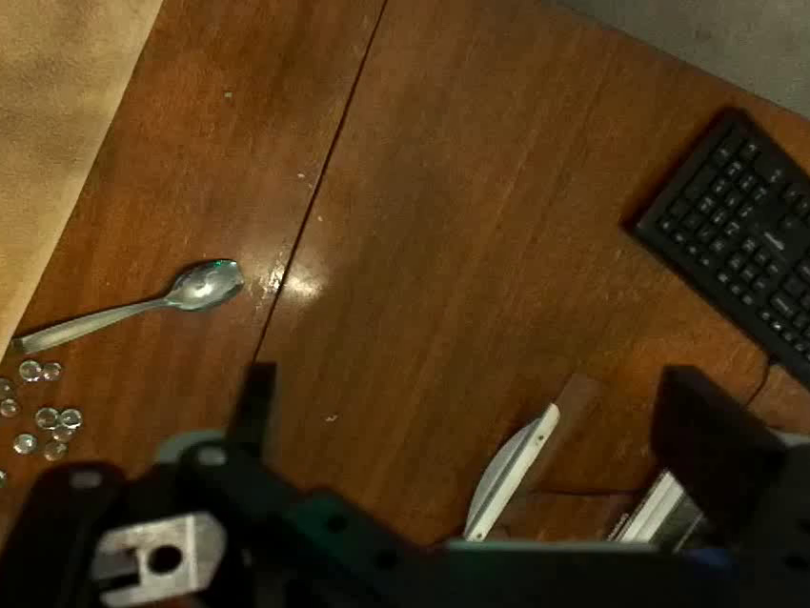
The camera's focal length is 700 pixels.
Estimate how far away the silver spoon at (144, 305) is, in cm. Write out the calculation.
Real size: about 20.7 cm
Endpoints: (13, 349), (241, 273)
Size in the image = sqrt((241 - 13)^2 + (349 - 273)^2) = 240 px
Depth = focal length * real size / size in the image = 700 * 20.7 / 240 = 60.4 cm
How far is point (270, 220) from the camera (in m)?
0.60
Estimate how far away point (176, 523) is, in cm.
11.2
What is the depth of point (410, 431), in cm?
68.3
